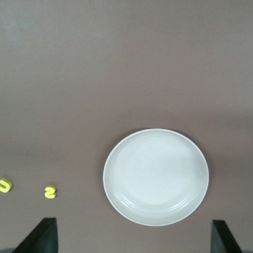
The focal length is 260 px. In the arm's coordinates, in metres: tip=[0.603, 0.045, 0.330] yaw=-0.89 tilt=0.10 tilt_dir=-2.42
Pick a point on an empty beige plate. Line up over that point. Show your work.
Empty beige plate: at (156, 177)
Spot straight below the gripper: (145, 123)
Error right in the picture: about 0.018 m
Error up in the picture: about -0.108 m
Picture right, in the arm's axes = (cos(yaw), sin(yaw)) = (cos(-0.89), sin(-0.89)) = (0.629, -0.777)
Picture up, in the arm's axes = (-sin(yaw), cos(yaw)) = (0.777, 0.629)
Move = error right * picture right + error up * picture up = 0.018 * (0.629, -0.777) + (-0.108) * (0.777, 0.629) = (-0.073, -0.082) m
Target = tip + move = (0.603, 0.045) + (-0.073, -0.082) = (0.530, -0.037) m
Distance to move = sqrt((-0.073)^2 + (-0.082)^2) = 0.110 m
Lined up before the move (within 0.02 m)? 0.110 >= 0.02, so no
